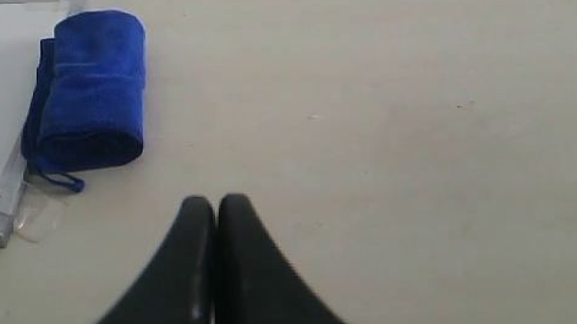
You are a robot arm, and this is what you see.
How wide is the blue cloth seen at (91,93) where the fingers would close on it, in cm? 8.0 centimetres
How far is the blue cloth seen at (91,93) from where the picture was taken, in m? 0.396 metres
